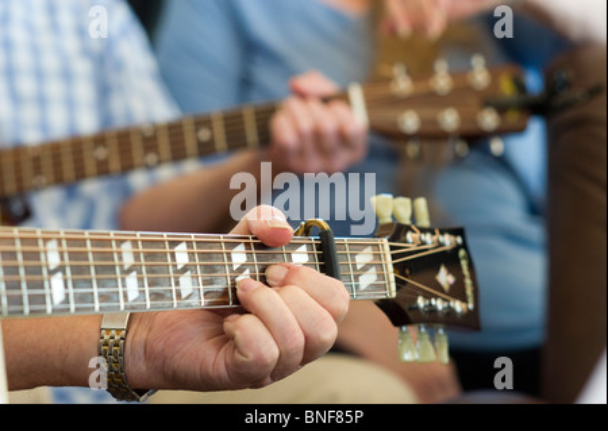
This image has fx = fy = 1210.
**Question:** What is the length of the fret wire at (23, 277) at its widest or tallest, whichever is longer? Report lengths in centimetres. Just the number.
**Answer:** 5.1

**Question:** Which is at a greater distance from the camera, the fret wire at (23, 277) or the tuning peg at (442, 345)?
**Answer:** tuning peg

